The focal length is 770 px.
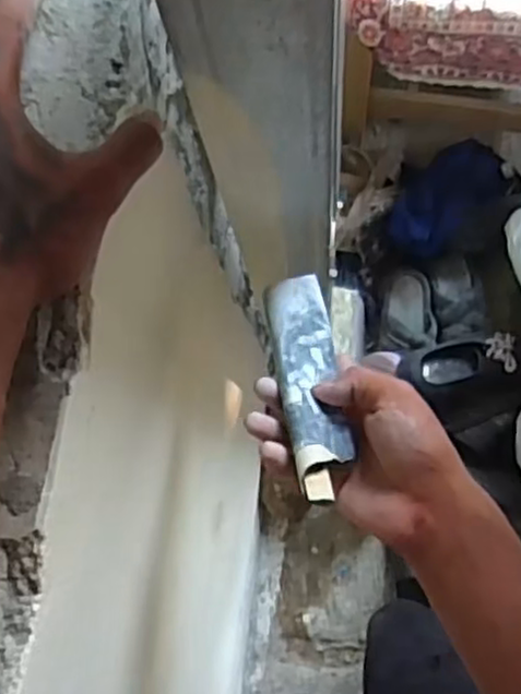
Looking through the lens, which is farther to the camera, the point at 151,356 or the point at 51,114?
the point at 151,356

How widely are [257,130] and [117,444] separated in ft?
0.615

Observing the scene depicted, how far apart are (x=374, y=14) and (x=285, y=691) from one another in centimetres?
108.8

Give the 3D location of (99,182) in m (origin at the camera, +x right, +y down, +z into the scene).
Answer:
(-0.069, -0.070, 0.339)

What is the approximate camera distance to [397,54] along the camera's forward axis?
114.6 cm

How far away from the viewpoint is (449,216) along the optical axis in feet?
4.364

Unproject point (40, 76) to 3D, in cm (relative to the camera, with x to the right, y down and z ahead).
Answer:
(-10.2, -12.5, 37.3)

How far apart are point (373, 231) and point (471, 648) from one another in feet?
2.991

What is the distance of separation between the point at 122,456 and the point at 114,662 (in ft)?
0.481

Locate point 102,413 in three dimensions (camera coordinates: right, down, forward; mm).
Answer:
(-78, 34, 386)

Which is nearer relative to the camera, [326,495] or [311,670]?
[326,495]

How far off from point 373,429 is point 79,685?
21.6 cm

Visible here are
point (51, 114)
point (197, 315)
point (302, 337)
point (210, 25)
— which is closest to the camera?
point (210, 25)

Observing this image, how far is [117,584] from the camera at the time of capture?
45.5 centimetres

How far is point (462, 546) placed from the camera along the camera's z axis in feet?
1.366

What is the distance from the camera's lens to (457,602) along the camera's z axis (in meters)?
0.415

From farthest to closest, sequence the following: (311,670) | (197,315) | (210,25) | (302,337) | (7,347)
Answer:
1. (311,670)
2. (197,315)
3. (302,337)
4. (210,25)
5. (7,347)

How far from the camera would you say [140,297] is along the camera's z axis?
16.94 inches

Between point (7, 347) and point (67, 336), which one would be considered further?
point (67, 336)

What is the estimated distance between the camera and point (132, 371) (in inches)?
17.36

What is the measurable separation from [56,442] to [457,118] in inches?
49.53

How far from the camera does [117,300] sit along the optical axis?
1.259ft

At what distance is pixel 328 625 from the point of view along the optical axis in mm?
1312
